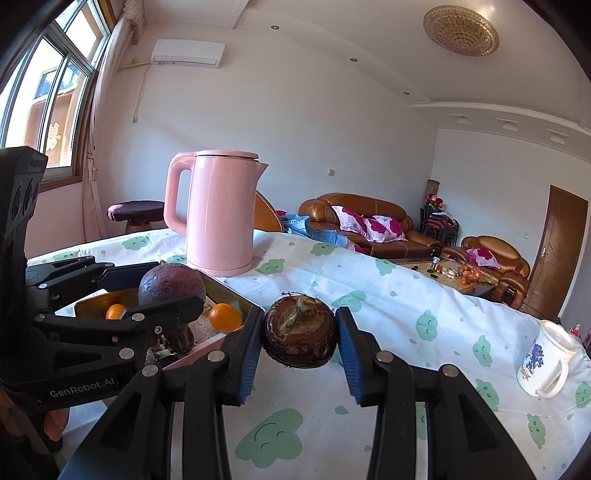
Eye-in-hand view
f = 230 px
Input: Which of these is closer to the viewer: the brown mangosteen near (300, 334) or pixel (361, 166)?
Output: The brown mangosteen near (300, 334)
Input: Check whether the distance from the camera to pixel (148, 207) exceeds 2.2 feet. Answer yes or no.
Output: Yes
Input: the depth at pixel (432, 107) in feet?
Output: 9.3 feet
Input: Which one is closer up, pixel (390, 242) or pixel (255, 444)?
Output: Pixel (255, 444)
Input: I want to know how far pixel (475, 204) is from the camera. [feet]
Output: 10.2 feet
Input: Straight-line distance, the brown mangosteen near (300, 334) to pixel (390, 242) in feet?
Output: 9.1 feet
